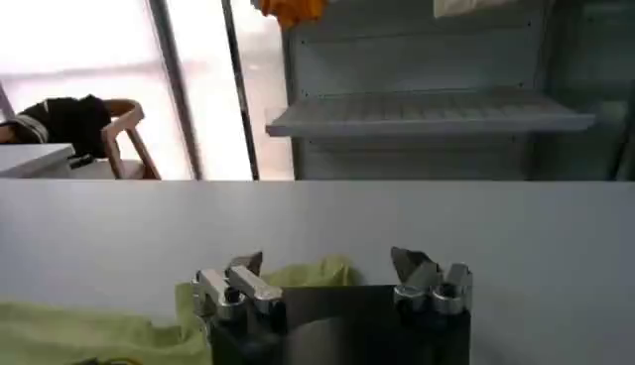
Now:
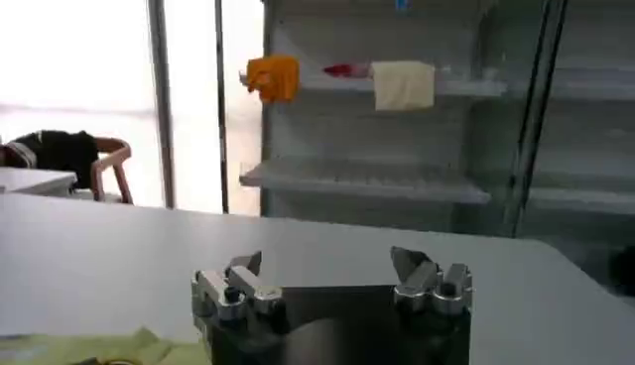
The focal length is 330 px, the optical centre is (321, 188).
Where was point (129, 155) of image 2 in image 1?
[142, 116]
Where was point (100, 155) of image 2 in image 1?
[112, 119]
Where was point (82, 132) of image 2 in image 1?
[89, 96]
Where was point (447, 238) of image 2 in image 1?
[605, 191]
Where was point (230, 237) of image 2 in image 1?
[267, 220]
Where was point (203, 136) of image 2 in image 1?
[219, 84]
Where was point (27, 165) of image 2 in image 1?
[39, 139]
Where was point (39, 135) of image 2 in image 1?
[44, 105]
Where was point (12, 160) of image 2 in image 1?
[23, 135]
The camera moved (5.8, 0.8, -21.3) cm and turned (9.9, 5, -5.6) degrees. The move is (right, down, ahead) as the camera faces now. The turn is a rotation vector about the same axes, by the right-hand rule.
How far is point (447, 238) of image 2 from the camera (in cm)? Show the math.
Match in image 1: (605, 191)
Lens distortion: small
Corrected for the turn = (605, 191) rotated by (-9.9, -5, 5.6) degrees = (560, 272)
Disparity in x = 560 - 447 = 113 px
Pixels from centre = 560 - 321 = 239 px
Depth = (focal length × move right - pixels from centre × move ahead) / disparity = (330 × 5.8 - 239 × (-21.3)) / 113 = (1914 - (-5090.7)) / 113 = 7004.7 / 113 = 62.0 cm
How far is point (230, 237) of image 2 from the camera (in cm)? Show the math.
Match in image 1: (267, 220)
Lens distortion: small
Corrected for the turn = (267, 220) rotated by (-9.9, -5, 5.6) degrees = (229, 273)
Disparity in y = 273 - 237 = 36 px
Pixels from centre = 273 - 188 = 85 px
Depth = (focal length × move down - pixels from centre × move ahead) / disparity = (330 × 0.8 - 85 × (-21.3)) / 36 = (264 - (-1810.5)) / 36 = 2074.5 / 36 = 57.6 cm
